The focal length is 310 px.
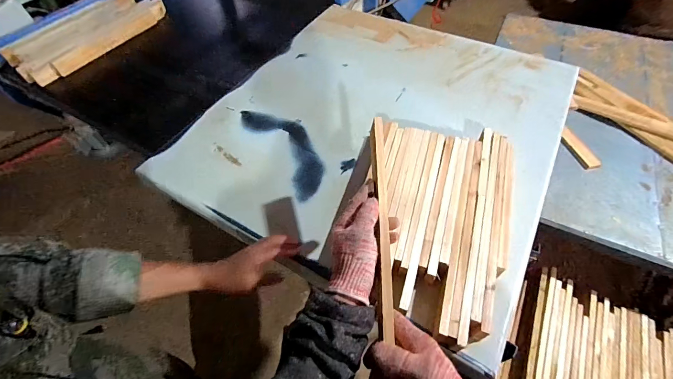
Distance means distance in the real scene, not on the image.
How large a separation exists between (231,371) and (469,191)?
2.207 feet

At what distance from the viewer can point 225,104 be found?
87.5cm

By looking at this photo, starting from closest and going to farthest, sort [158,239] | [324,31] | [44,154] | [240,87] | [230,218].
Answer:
[230,218]
[240,87]
[324,31]
[158,239]
[44,154]

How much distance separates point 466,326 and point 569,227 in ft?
1.948

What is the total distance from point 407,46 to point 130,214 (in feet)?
4.786

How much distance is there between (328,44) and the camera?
1007 mm

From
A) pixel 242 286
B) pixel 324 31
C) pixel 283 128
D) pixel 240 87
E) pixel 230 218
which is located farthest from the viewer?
pixel 324 31

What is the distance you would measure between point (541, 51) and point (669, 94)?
1.572ft

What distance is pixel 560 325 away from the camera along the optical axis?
34.20 inches

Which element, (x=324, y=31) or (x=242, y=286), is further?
(x=324, y=31)

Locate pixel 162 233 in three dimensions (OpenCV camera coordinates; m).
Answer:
(-0.844, 0.212, 1.524)

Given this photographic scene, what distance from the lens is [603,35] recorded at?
1.380 m

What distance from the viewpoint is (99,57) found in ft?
3.421

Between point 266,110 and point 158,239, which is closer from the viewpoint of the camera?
point 266,110

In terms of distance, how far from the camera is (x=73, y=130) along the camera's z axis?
50.73 inches

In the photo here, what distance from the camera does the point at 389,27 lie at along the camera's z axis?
3.472ft

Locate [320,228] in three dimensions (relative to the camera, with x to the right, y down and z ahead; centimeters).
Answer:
(-3.2, 7.9, 63.6)

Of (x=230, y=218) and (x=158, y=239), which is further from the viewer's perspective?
(x=158, y=239)

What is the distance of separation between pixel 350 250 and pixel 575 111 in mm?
1127

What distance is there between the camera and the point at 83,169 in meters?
1.586

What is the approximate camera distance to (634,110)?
3.630ft

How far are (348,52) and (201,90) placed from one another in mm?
452

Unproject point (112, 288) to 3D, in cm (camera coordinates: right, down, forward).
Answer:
(-33.4, 14.8, 46.9)
